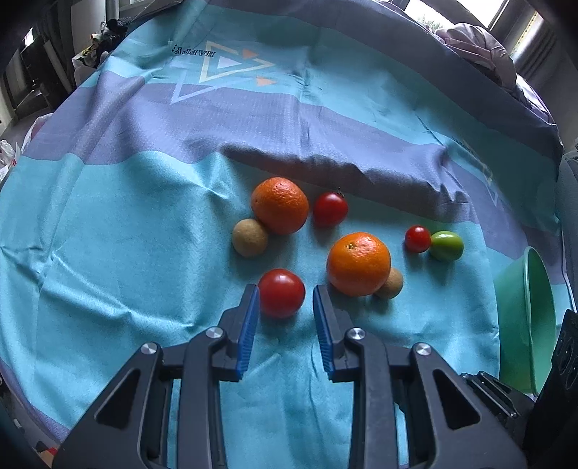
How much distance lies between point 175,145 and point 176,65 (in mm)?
223

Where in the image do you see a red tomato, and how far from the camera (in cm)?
(280, 292), 12.9 cm

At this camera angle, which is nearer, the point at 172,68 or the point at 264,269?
the point at 264,269

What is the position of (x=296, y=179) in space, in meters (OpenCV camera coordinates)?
(0.006, -0.047, 0.178)

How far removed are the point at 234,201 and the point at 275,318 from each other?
87 mm

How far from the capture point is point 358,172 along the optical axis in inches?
7.21

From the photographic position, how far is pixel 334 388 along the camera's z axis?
0.12 meters

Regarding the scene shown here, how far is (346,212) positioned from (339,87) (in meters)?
0.26

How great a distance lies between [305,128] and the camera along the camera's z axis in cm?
21.5

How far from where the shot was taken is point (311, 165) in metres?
0.17

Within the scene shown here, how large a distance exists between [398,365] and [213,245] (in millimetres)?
122

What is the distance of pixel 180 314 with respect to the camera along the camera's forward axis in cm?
10.4

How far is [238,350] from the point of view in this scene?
7.2 cm

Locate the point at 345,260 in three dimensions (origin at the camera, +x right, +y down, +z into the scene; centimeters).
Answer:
(3.6, 1.6, 13.9)

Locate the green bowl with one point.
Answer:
(535, 260)

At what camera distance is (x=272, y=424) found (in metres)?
0.10

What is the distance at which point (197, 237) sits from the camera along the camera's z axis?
0.408 ft

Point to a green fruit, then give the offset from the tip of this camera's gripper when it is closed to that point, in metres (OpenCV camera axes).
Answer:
(447, 246), offset (0.159, -0.025, 0.052)

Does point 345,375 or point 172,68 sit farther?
point 172,68

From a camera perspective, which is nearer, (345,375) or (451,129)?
(345,375)
